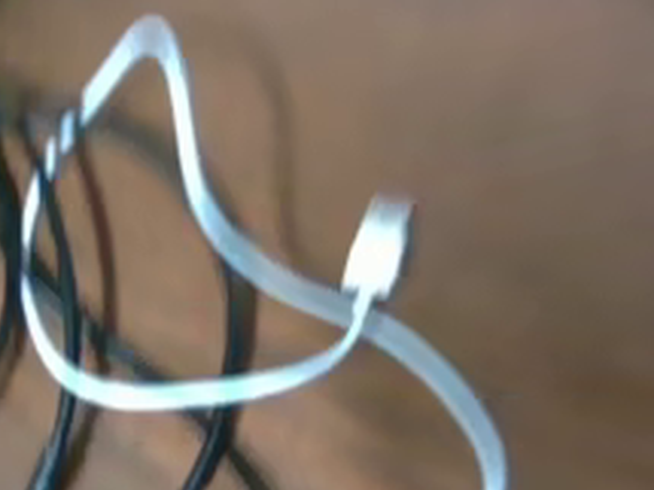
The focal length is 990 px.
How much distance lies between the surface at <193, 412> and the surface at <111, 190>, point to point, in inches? 3.0 inches
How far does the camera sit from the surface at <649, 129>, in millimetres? 313 millimetres
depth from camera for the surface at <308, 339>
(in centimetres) 29.0 centimetres
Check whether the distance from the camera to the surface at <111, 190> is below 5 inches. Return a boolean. False
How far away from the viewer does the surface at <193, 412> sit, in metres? 0.281 metres
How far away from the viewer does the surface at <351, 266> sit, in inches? 11.6 inches
